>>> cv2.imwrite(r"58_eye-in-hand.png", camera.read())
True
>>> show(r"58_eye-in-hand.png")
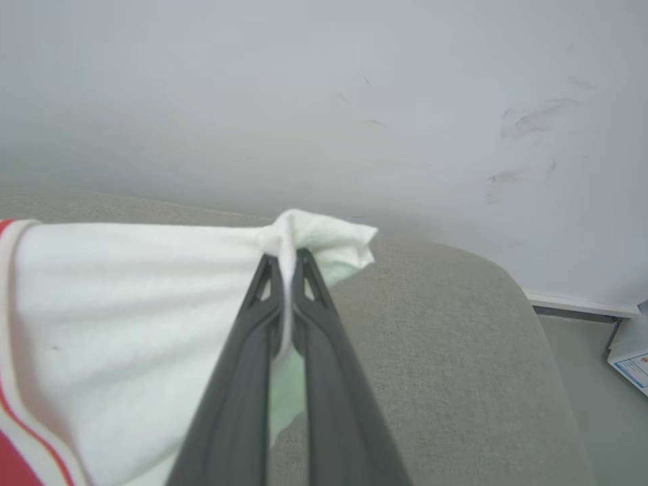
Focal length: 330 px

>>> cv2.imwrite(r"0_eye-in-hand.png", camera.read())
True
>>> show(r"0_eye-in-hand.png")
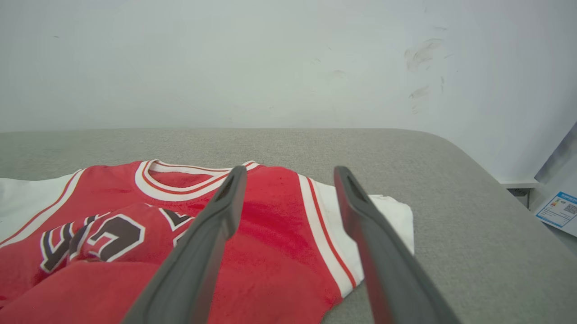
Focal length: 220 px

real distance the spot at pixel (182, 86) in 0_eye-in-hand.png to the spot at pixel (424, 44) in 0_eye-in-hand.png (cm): 57.0
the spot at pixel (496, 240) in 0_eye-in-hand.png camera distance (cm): 22.3
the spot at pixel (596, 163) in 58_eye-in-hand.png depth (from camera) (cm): 49.0
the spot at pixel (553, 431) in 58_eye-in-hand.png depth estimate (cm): 32.3
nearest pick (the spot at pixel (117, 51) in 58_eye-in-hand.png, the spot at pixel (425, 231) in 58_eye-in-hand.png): spot at pixel (117, 51) in 58_eye-in-hand.png
